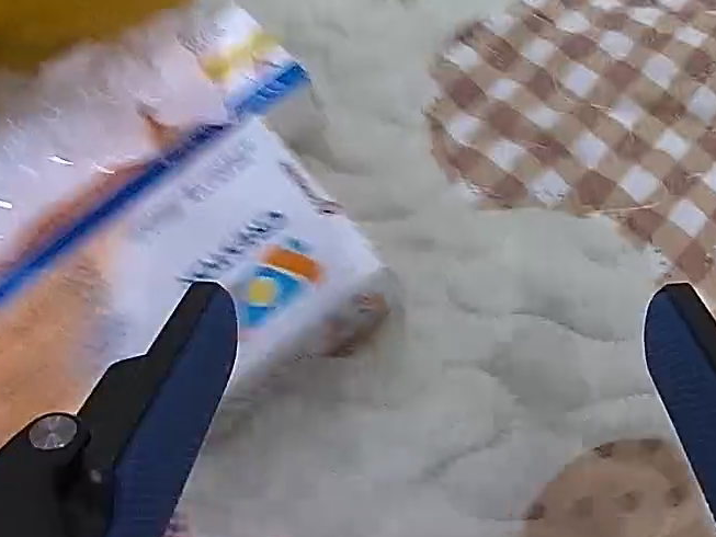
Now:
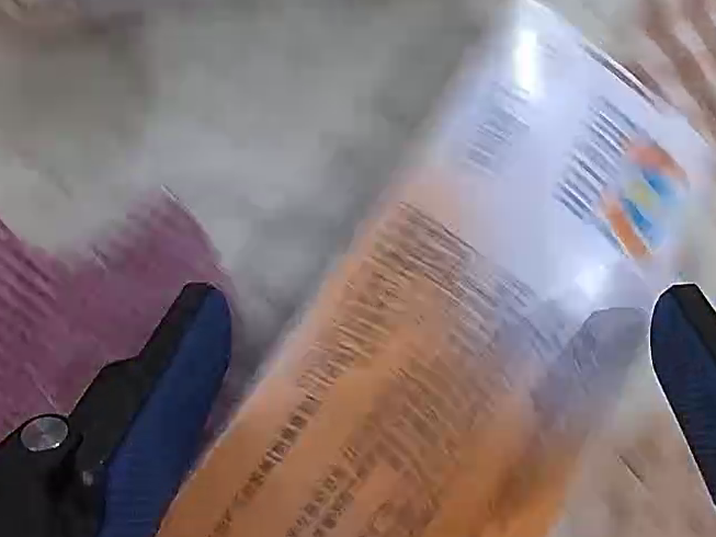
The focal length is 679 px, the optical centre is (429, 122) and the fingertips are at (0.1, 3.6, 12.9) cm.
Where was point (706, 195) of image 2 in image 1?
[563, 227]
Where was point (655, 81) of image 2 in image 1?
[475, 151]
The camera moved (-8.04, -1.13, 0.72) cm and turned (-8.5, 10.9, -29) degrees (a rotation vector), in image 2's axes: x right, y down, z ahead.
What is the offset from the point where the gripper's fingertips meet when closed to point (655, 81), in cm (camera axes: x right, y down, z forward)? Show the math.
Match in image 1: (475, 151)
Lens distortion: small
With the camera's turn undone = (475, 151) rotated by (8.5, -10.9, 29) degrees = (356, 40)
Parallax in x = 356 − 655 = -299 px
Pixels from centre = 356 − 429 = -73 px
Depth = (focal length × move right − pixels from centre × move ahead) ÷ parallax = (679 × (-8.04) − (-73) × 0.72) ÷ (-299) = (-5459.16 − (-52.56)) ÷ (-299) = -5406.6 ÷ (-299) = 18.1 cm
Right of the camera ≈ 6.3 cm
Down from the camera ≈ -1.1 cm
From the fingertips = (right, down, depth) − fingertips = (6.3, -1.1, 18.1) − (0.1, 3.6, 12.9) = (6.2, -4.7, 5.2) cm
Between the fingers? no
